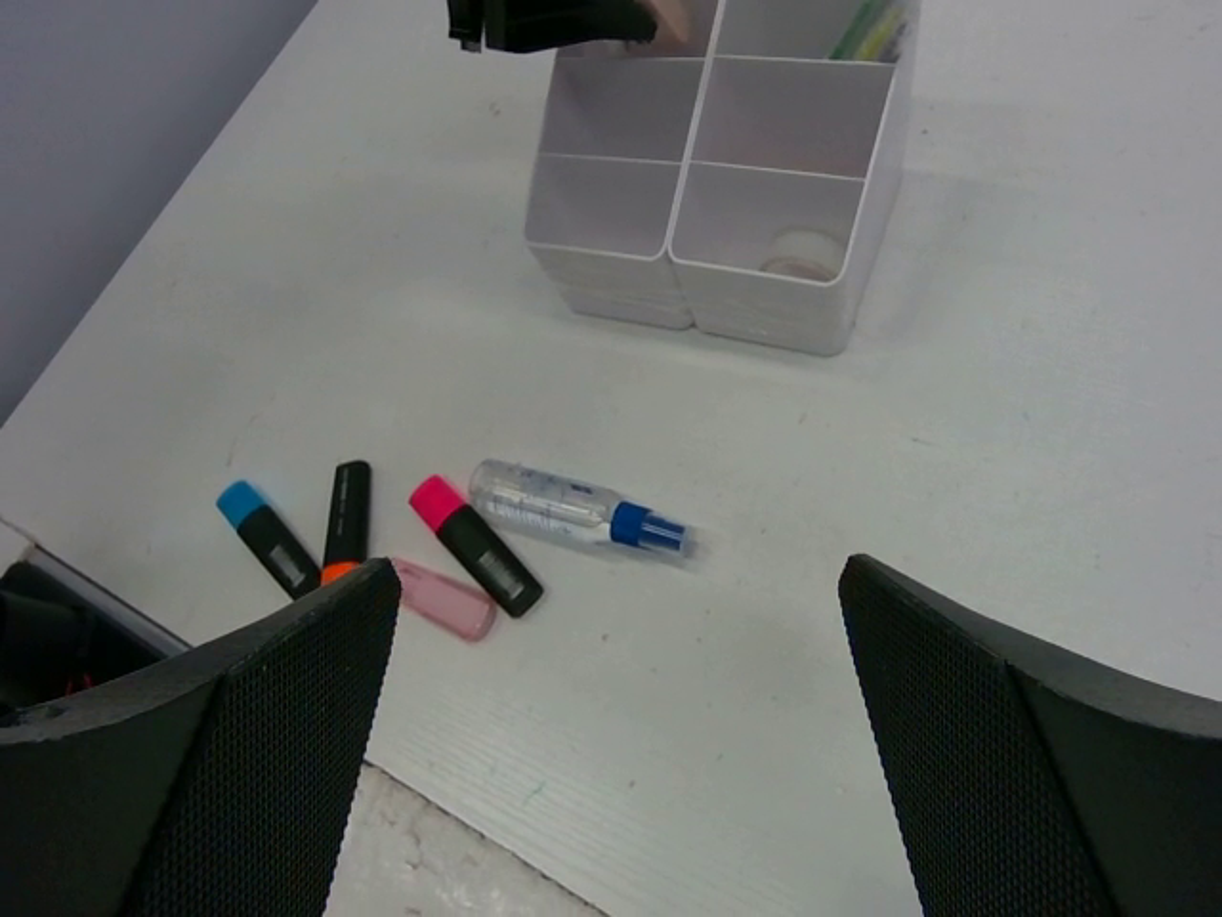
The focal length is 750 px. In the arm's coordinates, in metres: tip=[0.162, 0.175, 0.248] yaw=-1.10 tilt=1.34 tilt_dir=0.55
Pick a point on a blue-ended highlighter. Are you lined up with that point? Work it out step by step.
Blue-ended highlighter: at (256, 524)
Going straight down, the gripper lands at: (779, 717)
Error right in the image ≈ -0.322 m
Error up in the image ≈ 0.128 m
Image right, in the arm's axes = (cos(yaw), sin(yaw)) = (cos(-1.10), sin(-1.10)) = (0.454, -0.891)
Image up, in the arm's axes = (-sin(yaw), cos(yaw)) = (0.891, 0.454)
Move = error right × image right + error up × image up = -0.322 × (0.454, -0.891) + 0.128 × (0.891, 0.454) = (-0.032, 0.345) m
New position = tip + move = (0.162, 0.175) + (-0.032, 0.345) = (0.130, 0.520) m
Distance to move = √((-0.032)² + 0.345²) = 0.346 m
Lined up (within 0.02 m)? 0.346 ≥ 0.02, so no
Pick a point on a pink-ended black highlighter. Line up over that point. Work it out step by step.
Pink-ended black highlighter: at (440, 505)
Going straight down, the gripper lands at: (779, 717)
Error right in the image ≈ -0.186 m
Error up in the image ≈ 0.125 m
Image right, in the arm's axes = (cos(yaw), sin(yaw)) = (cos(-1.10), sin(-1.10)) = (0.454, -0.891)
Image up, in the arm's axes = (-sin(yaw), cos(yaw)) = (0.891, 0.454)
Move = error right × image right + error up × image up = -0.186 × (0.454, -0.891) + 0.125 × (0.891, 0.454) = (0.027, 0.222) m
New position = tip + move = (0.162, 0.175) + (0.027, 0.222) = (0.189, 0.397) m
Distance to move = √(0.027² + 0.222²) = 0.224 m
Lined up before moving (within 0.02 m)? 0.224 ≥ 0.02, so no
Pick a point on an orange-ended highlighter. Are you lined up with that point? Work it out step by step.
Orange-ended highlighter: at (354, 478)
Going straight down, the gripper lands at: (779, 717)
Error right in the image ≈ -0.255 m
Error up in the image ≈ 0.153 m
Image right, in the arm's axes = (cos(yaw), sin(yaw)) = (cos(-1.10), sin(-1.10)) = (0.454, -0.891)
Image up, in the arm's axes = (-sin(yaw), cos(yaw)) = (0.891, 0.454)
Move = error right × image right + error up × image up = -0.255 × (0.454, -0.891) + 0.153 × (0.891, 0.454) = (0.021, 0.297) m
New position = tip + move = (0.162, 0.175) + (0.021, 0.297) = (0.183, 0.472) m
Distance to move = √(0.021² + 0.297²) = 0.298 m
Lined up (within 0.02 m)? 0.298 ≥ 0.02, so no
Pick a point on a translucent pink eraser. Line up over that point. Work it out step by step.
Translucent pink eraser: at (455, 606)
Going straight down, the gripper lands at: (779, 717)
Error right in the image ≈ -0.173 m
Error up in the image ≈ 0.064 m
Image right, in the arm's axes = (cos(yaw), sin(yaw)) = (cos(-1.10), sin(-1.10)) = (0.454, -0.891)
Image up, in the arm's axes = (-sin(yaw), cos(yaw)) = (0.891, 0.454)
Move = error right × image right + error up × image up = -0.173 × (0.454, -0.891) + 0.064 × (0.891, 0.454) = (-0.022, 0.183) m
New position = tip + move = (0.162, 0.175) + (-0.022, 0.183) = (0.140, 0.358) m
Distance to move = √((-0.022)² + 0.183²) = 0.184 m
Lined up before moving (within 0.02 m)? 0.184 ≥ 0.02, so no
